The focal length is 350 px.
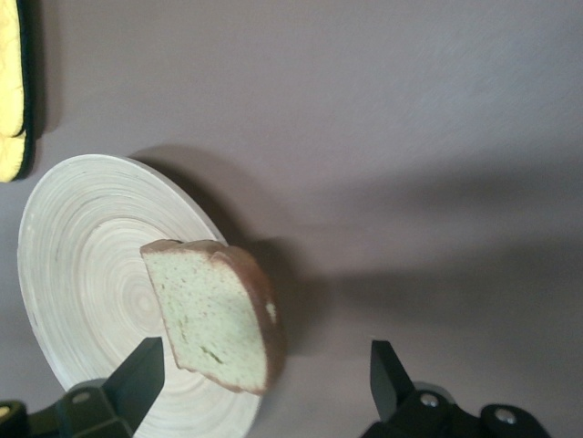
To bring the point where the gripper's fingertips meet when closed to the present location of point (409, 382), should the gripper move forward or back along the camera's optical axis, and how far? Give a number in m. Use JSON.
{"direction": "back", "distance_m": 0.046}

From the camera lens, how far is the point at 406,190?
9.11 inches

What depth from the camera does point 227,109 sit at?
0.904 feet

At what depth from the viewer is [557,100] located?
0.188 meters

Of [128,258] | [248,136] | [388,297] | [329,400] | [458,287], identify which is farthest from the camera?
[128,258]

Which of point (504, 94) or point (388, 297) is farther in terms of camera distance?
point (388, 297)

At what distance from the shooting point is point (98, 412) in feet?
0.318

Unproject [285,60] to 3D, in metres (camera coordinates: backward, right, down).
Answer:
(-0.247, -0.006, -0.112)

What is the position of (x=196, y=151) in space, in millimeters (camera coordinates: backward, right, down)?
(-297, -82, -58)

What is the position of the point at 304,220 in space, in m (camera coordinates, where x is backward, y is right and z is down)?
(-0.267, 0.008, 0.000)

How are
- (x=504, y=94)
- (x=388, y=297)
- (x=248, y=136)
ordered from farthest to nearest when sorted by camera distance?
(x=248, y=136) > (x=388, y=297) > (x=504, y=94)

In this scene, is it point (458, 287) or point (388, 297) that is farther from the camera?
point (388, 297)

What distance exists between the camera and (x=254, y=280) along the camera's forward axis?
237 mm

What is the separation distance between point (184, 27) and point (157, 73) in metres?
0.045

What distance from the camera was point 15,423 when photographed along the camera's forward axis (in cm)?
9.3

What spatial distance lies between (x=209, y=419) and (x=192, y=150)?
241 mm

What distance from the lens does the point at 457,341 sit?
23.8 centimetres

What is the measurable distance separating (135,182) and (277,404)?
9.10 inches

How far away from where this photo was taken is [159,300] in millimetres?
300

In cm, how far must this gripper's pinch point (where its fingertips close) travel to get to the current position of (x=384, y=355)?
5.4

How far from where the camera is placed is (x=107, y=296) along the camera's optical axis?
14.36 inches

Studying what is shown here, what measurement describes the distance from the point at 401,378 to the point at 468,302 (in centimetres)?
13.5

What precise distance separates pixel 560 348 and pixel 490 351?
3.8 centimetres

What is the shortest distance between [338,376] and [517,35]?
26.0 cm

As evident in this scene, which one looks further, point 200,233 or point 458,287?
point 200,233

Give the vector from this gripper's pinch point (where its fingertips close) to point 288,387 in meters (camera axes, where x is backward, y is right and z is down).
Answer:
(-0.145, 0.006, 0.087)

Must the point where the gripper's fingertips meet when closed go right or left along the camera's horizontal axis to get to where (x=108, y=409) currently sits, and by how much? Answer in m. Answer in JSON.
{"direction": "left", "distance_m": 0.042}
